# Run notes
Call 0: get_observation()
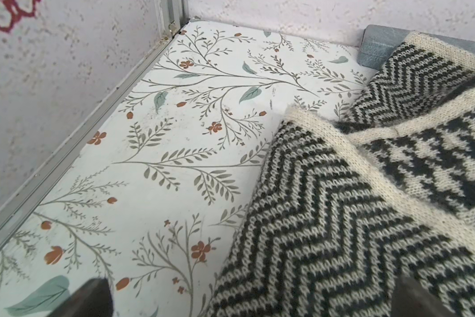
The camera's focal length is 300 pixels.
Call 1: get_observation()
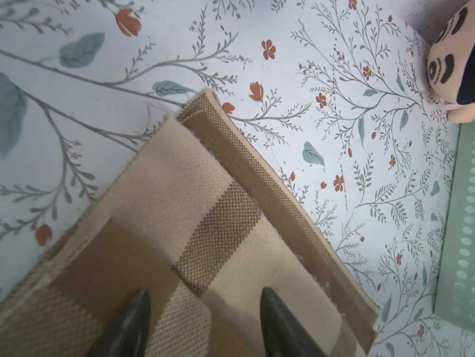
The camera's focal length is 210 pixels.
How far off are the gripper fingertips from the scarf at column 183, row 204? I'd put it at 2.1 inches.
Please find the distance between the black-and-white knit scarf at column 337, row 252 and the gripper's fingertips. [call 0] The gap is 3.7 inches.
